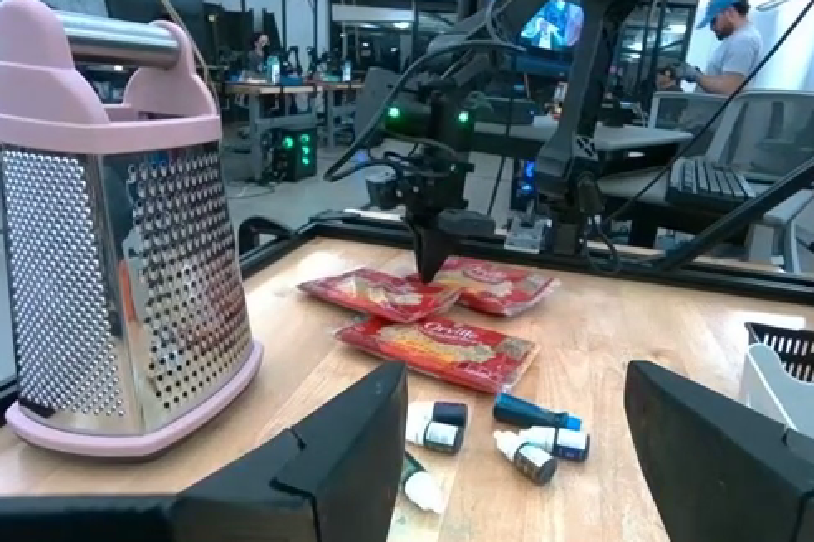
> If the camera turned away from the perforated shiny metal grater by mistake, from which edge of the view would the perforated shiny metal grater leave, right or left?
left
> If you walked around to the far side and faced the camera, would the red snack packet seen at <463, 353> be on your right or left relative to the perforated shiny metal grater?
left
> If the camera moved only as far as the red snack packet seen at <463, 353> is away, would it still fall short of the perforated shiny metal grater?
no
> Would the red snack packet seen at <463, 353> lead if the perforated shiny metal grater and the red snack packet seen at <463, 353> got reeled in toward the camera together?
no
